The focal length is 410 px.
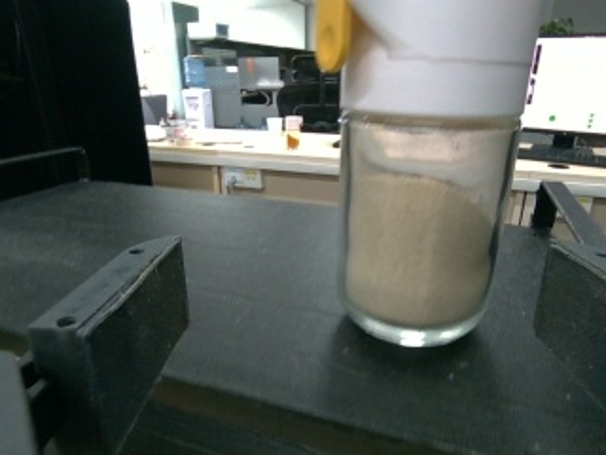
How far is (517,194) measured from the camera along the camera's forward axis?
1.14 meters

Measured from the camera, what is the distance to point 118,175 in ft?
4.65

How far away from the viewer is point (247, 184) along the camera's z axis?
1.62 m

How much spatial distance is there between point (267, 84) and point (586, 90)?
3.74 m

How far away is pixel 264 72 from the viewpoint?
182.41 inches

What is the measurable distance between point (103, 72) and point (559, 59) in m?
1.50

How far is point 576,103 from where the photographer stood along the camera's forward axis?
1.39 metres

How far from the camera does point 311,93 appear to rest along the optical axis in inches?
96.68

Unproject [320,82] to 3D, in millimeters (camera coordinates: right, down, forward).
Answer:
(108, -841, 2385)

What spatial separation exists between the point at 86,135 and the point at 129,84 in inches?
8.79

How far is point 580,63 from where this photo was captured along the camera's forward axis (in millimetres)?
1352

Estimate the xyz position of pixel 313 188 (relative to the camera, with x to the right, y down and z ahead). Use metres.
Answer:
(0.039, -0.138, 1.463)

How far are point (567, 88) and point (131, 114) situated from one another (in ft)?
4.85

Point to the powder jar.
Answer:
(419, 228)

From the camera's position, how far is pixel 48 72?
1.30m
